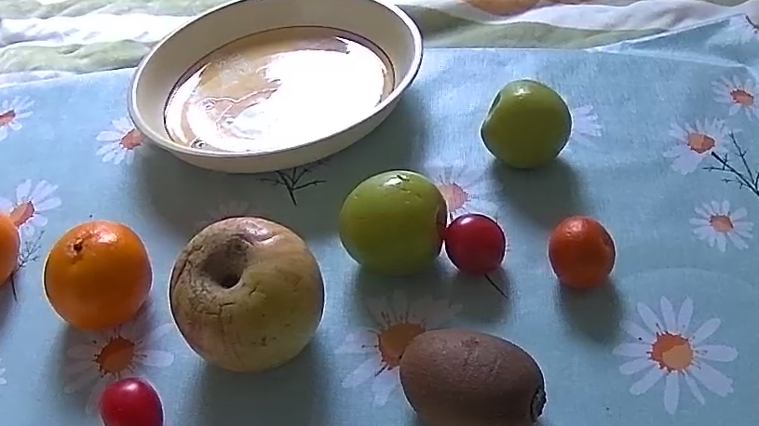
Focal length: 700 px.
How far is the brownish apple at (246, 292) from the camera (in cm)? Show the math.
Physical size ≈ 6.9 cm
Endpoints: (246, 217), (246, 371)
Size in the image = 371 - 217 = 154 px
Depth = focal length × physical size / size in the image = 700 × 6.9 / 154 = 31.4 cm
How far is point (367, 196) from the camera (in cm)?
33.5
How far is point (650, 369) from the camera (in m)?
0.333
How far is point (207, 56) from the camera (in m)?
0.471
